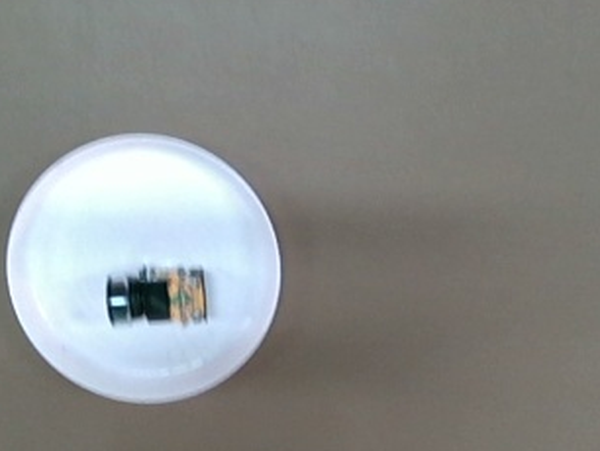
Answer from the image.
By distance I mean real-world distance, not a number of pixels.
### If I drew a straight line from the spot at (420, 324) to the spot at (14, 104), how long would it be? Round it.
approximately 12 inches

### If I drew a straight line from the spot at (134, 206) to the spot at (230, 448), how long would it be? Round it.
approximately 8 inches

### If I drew a straight line from the spot at (508, 251) to the spot at (195, 302), how long would it be? Round it.
approximately 9 inches

### What's the distance from my viewpoint to the spot at (508, 251)? Round it.
approximately 21 inches

### What's the distance to the spot at (195, 302) from the camera position? Round it.
approximately 20 inches

### Estimate the camera's range to the spot at (230, 448). Round it.
approximately 22 inches

### Looking at this photo, what's the depth of the spot at (14, 104)? Round it.
approximately 20 inches

### camera to the spot at (420, 324) distance pls
Round it.
approximately 22 inches

